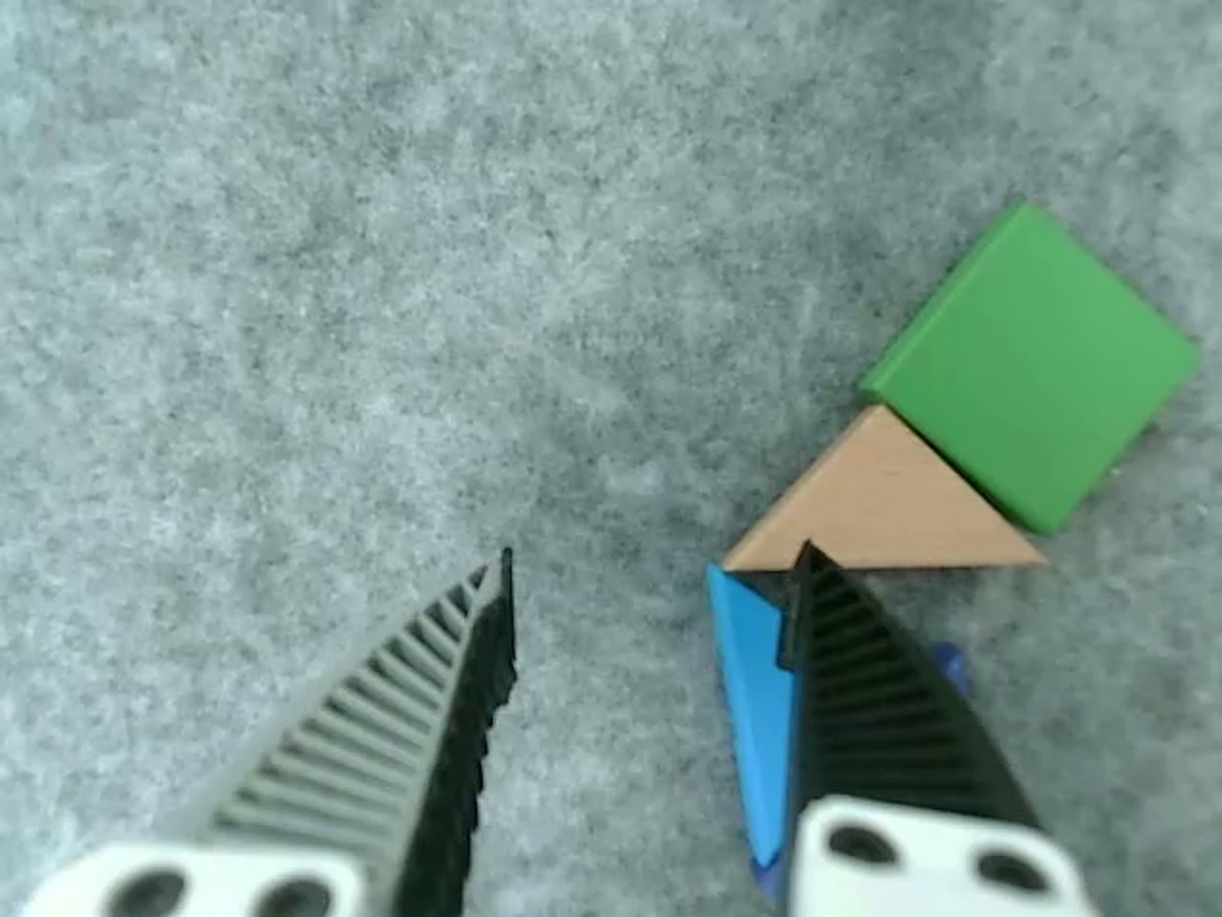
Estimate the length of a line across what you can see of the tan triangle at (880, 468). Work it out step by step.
Physical span ≈ 2.4 cm
Endpoints: (879, 405), (882, 568)
Apparent span = sqrt((882 - 879)^2 + (568 - 405)^2) = 163 px
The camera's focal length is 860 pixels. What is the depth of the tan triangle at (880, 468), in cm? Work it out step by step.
Distance from the camera = focal length * physical span / apparent span = 860 * 2.4 / 163 = 12.7 cm
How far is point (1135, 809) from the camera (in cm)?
13.9
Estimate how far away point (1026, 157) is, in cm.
13.2
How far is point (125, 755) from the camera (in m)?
0.142
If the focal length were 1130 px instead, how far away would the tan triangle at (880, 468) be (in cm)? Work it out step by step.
Distance from the camera = focal length * physical span / apparent span = 1130 * 2.4 / 163 = 16.6 cm
